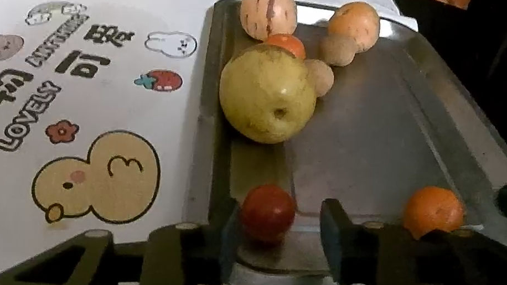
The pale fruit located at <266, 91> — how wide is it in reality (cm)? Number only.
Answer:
4.9
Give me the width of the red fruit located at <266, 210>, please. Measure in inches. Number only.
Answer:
0.9
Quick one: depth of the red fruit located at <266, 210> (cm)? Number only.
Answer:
17.1
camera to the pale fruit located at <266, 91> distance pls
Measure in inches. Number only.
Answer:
8.1
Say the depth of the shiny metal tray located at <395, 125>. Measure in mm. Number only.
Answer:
279
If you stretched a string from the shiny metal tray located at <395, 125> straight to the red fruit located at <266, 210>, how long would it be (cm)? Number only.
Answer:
14.2
